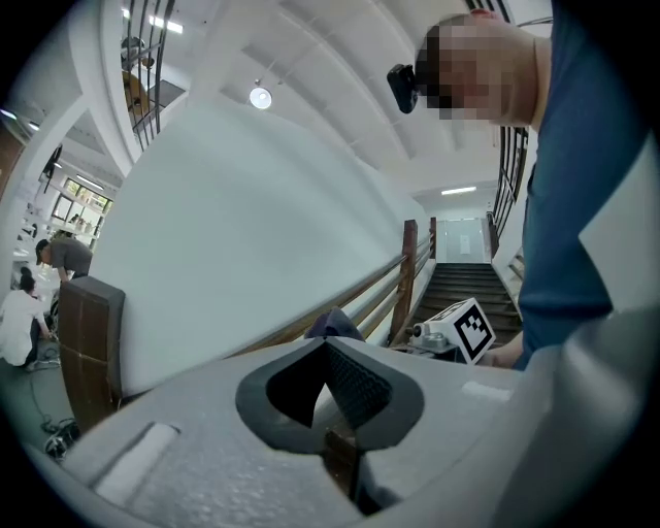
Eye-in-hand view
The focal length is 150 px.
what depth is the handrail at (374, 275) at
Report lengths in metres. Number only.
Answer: 1.150
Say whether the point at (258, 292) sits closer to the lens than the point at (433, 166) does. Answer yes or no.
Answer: yes
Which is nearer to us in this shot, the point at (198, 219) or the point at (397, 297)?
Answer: point at (198, 219)
